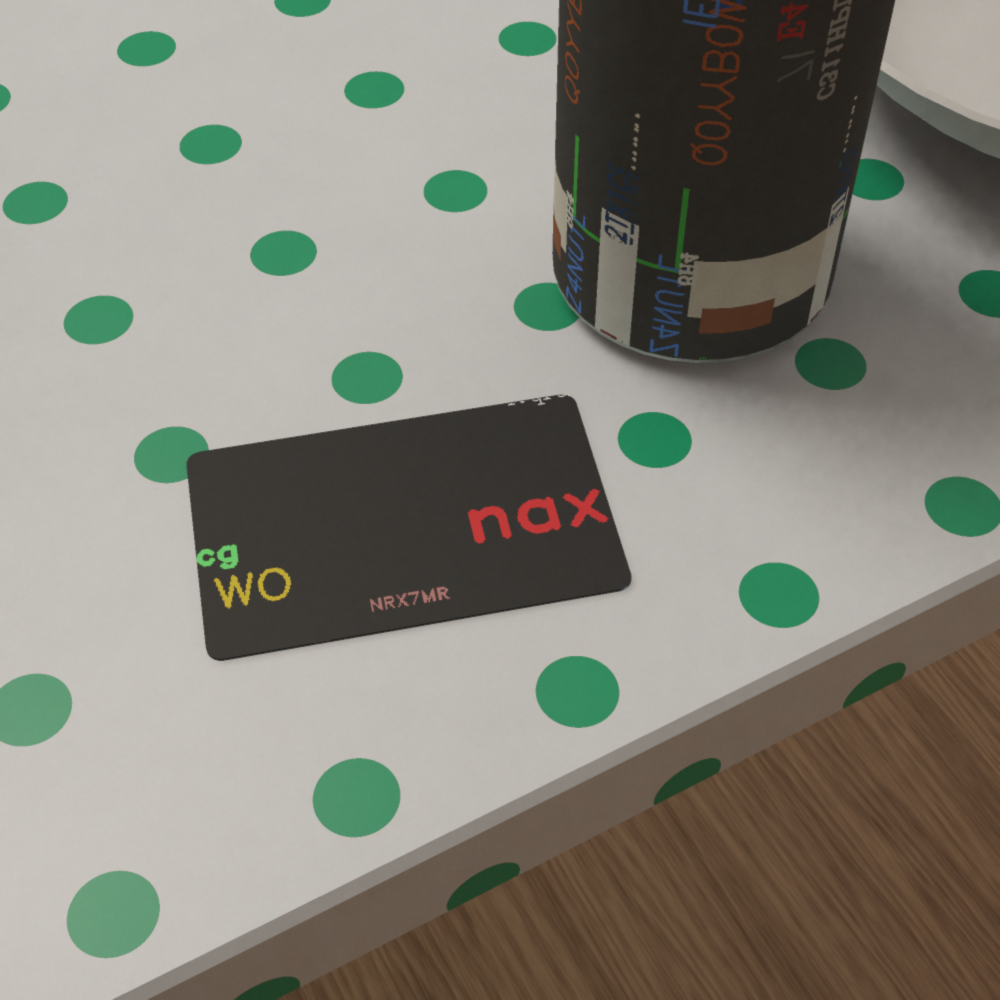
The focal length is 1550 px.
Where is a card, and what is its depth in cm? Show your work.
Location: (399, 526)
Edges: (196, 558), (603, 488)
Apparent size = sqrt((603 - 196)^2 + (558 - 488)^2) = 413 px
True size: about 8.6 cm
Distance from the camera = focal length * true size / apparent size = 1550 * 8.6 / 413 = 32.3 cm
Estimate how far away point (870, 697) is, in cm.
132.6
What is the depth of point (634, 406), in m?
0.34
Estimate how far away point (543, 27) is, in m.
0.43
